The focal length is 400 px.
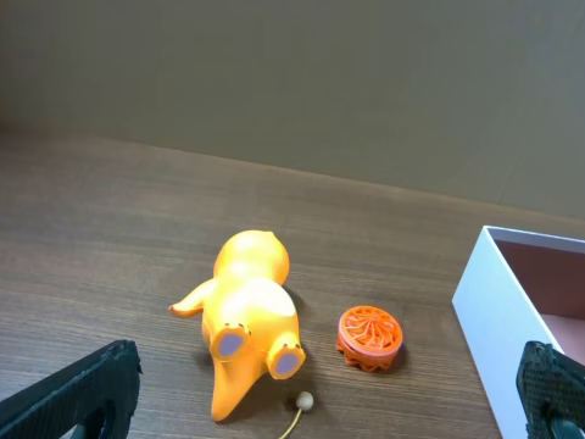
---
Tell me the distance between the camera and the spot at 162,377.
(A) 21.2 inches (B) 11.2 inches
(B)
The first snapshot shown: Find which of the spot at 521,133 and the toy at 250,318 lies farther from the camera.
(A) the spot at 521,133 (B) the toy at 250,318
(A)
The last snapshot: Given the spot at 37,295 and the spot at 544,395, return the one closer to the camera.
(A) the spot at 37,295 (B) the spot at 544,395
(B)
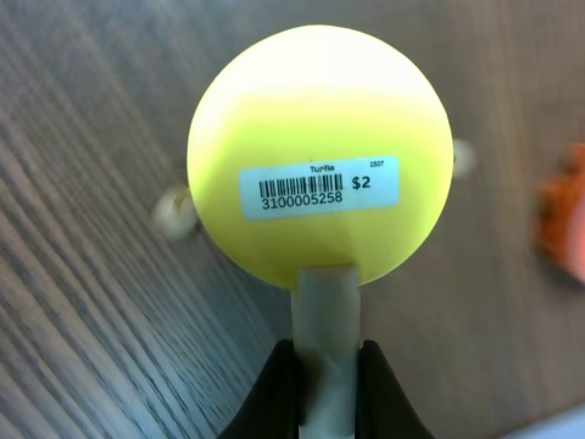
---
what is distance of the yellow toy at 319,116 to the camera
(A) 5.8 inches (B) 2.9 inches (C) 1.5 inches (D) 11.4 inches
(B)
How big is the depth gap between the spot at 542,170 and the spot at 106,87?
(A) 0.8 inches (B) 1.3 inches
(A)
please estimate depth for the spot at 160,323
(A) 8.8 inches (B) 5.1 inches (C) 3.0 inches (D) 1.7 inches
(B)
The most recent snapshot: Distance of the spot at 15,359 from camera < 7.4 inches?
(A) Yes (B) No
(A)
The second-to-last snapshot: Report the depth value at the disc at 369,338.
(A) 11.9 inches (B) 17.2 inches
(A)
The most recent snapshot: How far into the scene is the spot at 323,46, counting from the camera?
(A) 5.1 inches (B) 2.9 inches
(B)
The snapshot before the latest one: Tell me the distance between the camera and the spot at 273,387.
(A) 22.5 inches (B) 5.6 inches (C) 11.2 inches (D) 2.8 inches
(C)
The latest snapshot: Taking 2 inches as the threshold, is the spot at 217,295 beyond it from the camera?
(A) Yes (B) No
(A)
